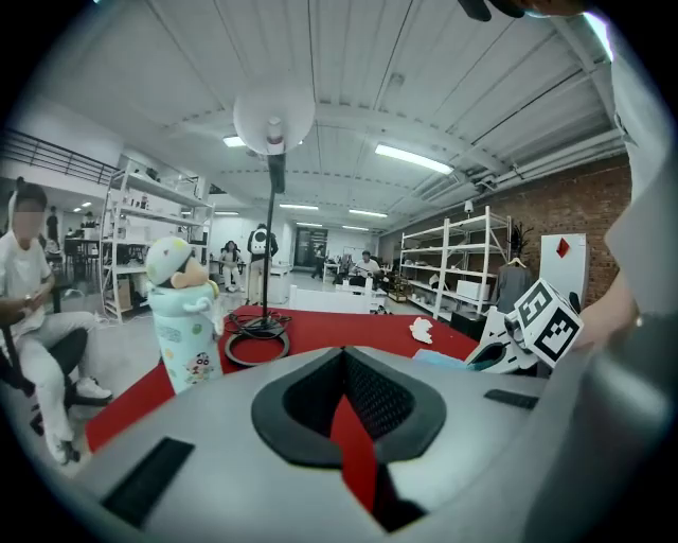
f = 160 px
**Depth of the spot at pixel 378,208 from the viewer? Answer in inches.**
I'd say 204.0 in.

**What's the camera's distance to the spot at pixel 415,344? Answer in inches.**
Close to 16.3 in.

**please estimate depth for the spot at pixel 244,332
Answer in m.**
Looks like 0.325 m.

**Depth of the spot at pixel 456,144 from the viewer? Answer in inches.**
62.7 in.

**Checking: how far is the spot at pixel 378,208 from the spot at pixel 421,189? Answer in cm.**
It comes to 199.3 cm.

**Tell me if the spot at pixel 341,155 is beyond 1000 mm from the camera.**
yes

